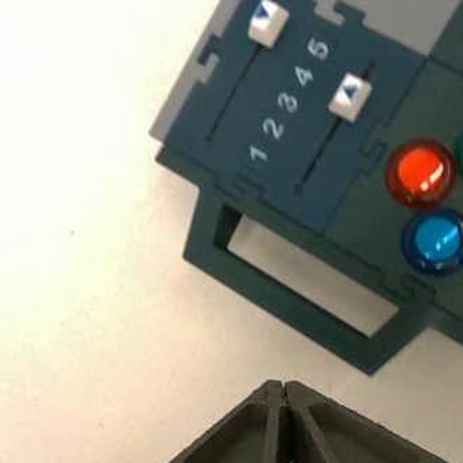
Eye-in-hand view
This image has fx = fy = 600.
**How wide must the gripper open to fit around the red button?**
3.1 cm.

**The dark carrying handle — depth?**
29.7 cm.

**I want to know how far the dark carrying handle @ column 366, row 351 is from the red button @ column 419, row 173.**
8.9 cm.

